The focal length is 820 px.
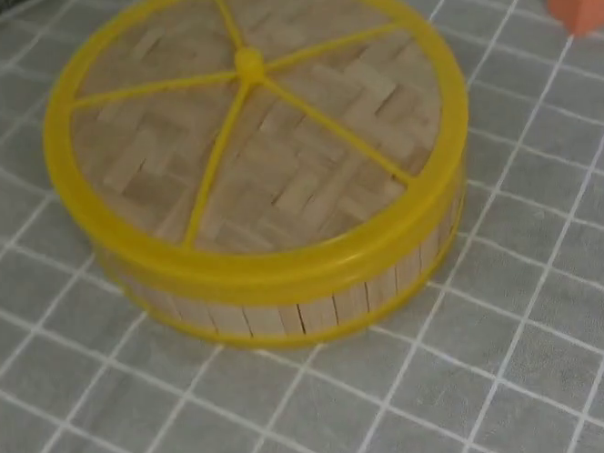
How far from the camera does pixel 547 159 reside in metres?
0.514

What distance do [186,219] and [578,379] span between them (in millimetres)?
223

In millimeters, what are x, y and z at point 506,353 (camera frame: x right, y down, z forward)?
(112, 70, 444)

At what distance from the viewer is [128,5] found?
639 millimetres

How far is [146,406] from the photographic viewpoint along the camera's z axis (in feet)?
1.484

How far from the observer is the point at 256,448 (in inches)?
16.98

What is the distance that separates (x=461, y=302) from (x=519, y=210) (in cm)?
7.5

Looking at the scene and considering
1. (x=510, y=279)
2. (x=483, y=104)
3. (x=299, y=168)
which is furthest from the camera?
(x=483, y=104)

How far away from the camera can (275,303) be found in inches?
16.36

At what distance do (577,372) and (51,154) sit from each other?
0.299 metres

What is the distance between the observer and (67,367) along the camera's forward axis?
472mm

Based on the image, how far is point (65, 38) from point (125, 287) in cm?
23.5

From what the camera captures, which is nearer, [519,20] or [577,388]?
[577,388]

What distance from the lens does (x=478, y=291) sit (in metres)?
0.467

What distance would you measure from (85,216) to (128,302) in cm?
8.2

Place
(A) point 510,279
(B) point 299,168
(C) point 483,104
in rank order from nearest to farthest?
(B) point 299,168
(A) point 510,279
(C) point 483,104

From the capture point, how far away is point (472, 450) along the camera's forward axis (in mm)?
416

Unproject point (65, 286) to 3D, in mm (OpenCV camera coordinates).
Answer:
(-135, 35, 502)

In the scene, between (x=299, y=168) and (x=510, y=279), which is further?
(x=510, y=279)

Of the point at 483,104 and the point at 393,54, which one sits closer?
the point at 393,54

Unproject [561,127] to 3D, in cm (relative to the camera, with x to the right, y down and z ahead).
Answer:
(16.9, -6.5, 52.7)

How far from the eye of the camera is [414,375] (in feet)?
1.455

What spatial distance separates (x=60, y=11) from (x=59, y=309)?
0.254 metres
